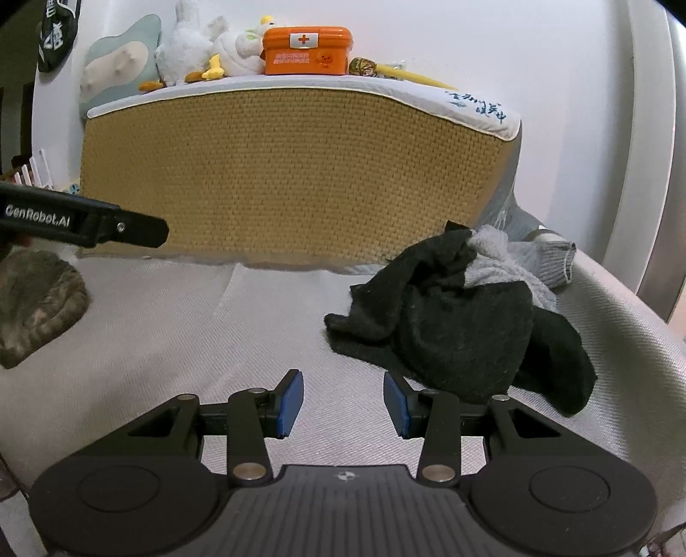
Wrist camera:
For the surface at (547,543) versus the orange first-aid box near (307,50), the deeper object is the orange first-aid box near (307,50).
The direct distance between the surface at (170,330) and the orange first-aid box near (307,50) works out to 24.4 inches.
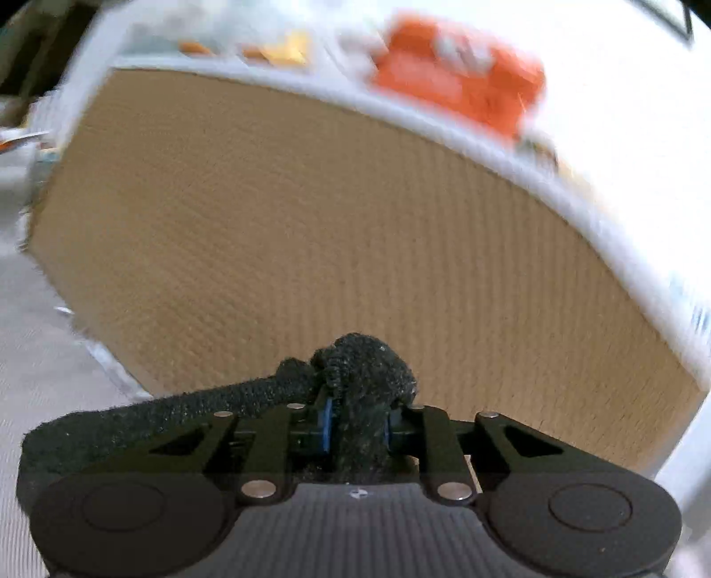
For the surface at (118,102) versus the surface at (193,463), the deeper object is the surface at (118,102).
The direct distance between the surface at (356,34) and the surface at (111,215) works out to 15.9 inches.
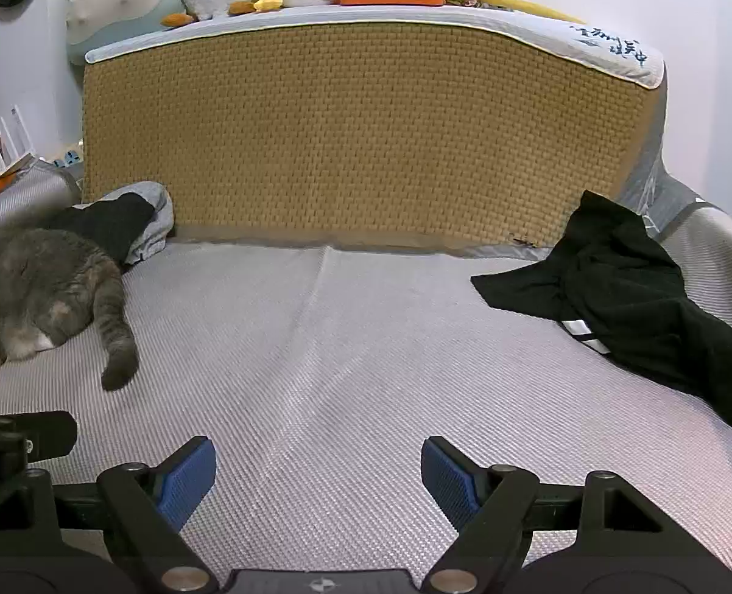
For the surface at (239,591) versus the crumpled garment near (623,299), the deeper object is the crumpled garment near (623,299).
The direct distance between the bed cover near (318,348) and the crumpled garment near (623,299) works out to 16.3 inches.
